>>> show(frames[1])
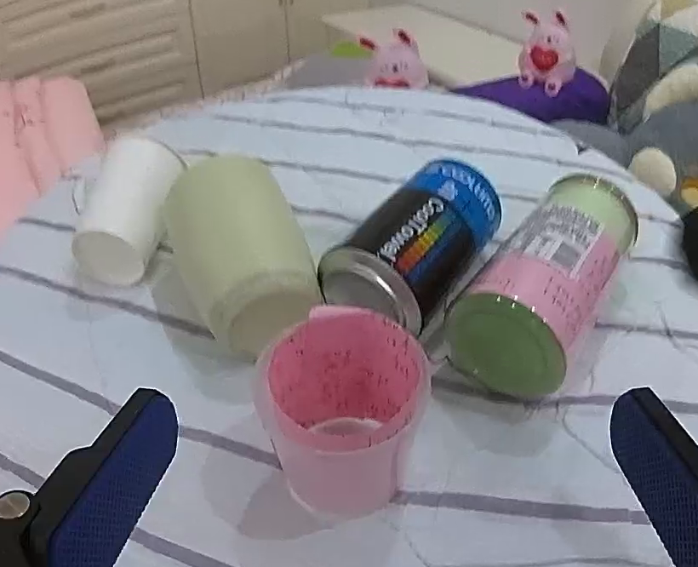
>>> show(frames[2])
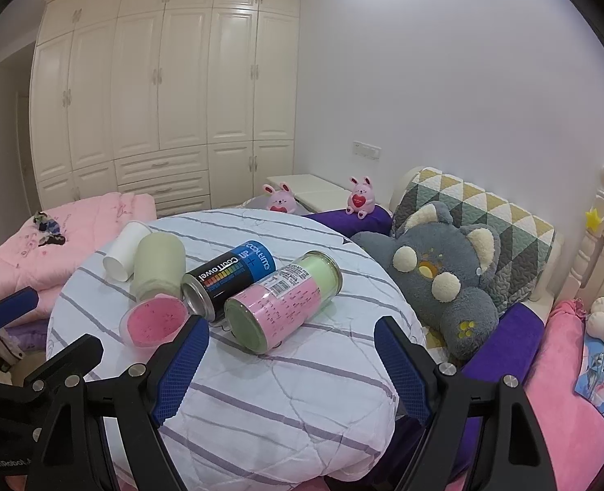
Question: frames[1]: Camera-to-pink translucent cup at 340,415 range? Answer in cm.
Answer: around 24.6 centimetres

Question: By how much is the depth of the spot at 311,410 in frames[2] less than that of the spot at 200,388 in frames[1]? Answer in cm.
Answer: 8.1 centimetres

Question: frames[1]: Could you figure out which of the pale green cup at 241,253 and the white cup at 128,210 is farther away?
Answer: the white cup

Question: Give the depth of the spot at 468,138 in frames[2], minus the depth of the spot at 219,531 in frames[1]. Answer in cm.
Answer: 63.4 centimetres

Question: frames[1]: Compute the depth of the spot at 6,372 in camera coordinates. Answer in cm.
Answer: around 27.1 centimetres

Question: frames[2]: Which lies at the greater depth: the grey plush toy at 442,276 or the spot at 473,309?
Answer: the grey plush toy at 442,276

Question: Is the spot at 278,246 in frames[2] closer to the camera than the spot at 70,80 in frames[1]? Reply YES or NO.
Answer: YES

